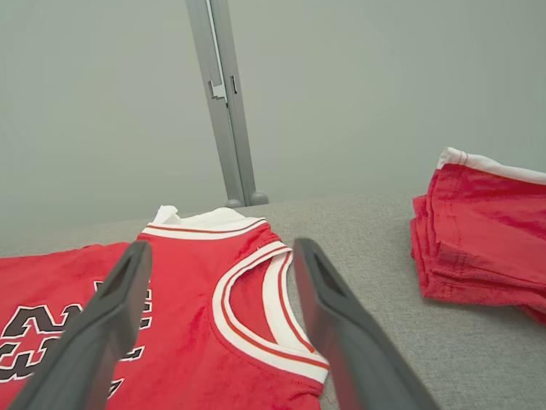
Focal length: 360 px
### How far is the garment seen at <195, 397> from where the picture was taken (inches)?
Depth: 8.4 inches.

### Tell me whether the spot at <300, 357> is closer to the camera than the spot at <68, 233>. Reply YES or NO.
YES.

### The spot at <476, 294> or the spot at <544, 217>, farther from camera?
That's the spot at <544, 217>.

